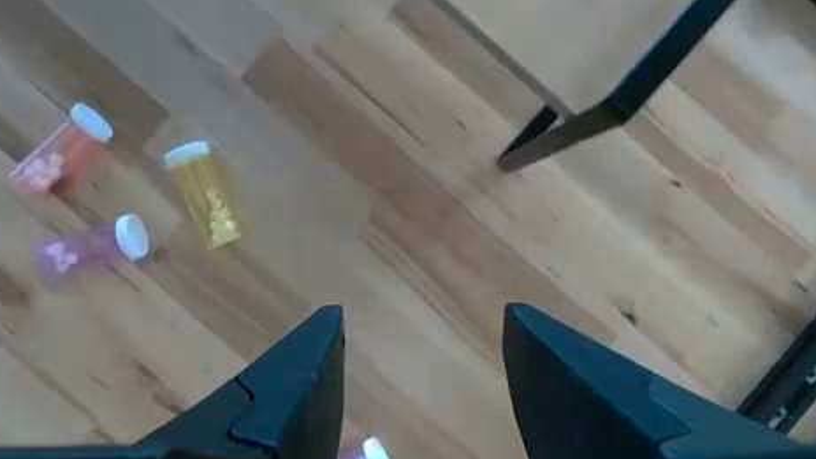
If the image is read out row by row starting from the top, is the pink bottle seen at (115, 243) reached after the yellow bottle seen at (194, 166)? yes
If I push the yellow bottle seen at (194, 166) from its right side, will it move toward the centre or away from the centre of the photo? away from the centre
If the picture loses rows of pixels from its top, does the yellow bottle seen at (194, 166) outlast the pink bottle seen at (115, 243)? no
